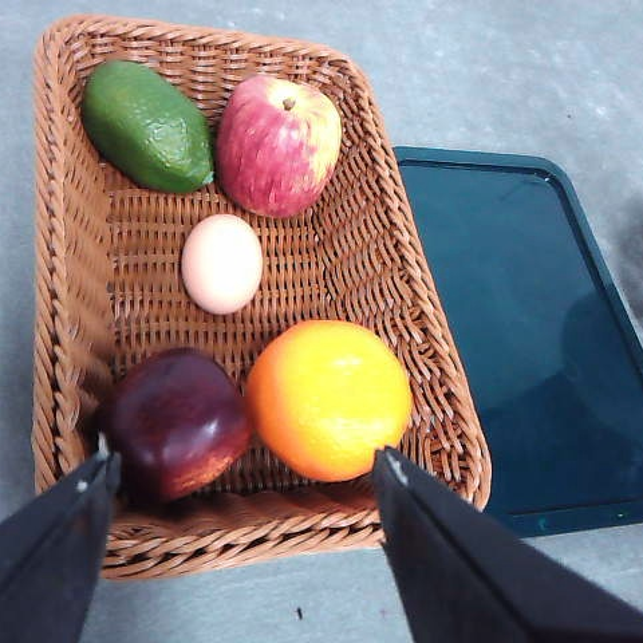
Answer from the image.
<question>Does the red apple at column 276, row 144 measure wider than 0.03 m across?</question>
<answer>yes</answer>
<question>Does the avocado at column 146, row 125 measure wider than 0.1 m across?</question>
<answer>no</answer>
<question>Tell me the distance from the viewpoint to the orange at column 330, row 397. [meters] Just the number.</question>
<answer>0.27</answer>
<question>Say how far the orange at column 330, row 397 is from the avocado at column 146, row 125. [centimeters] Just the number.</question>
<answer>17</answer>
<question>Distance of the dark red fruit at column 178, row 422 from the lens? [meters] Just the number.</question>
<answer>0.24</answer>
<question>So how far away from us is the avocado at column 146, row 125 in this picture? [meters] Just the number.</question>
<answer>0.32</answer>
